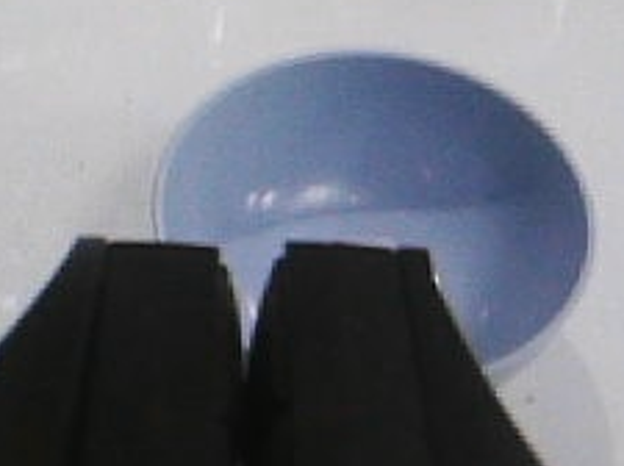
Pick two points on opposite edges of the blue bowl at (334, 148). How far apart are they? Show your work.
Real span: about 13.3 cm
Opposite edges: (165, 156), (589, 241)
Apparent span = sqrt((589 - 165)^2 + (241 - 156)^2) = 432 px
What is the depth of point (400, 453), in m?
0.09
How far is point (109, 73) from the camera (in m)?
0.53
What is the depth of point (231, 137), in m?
0.46
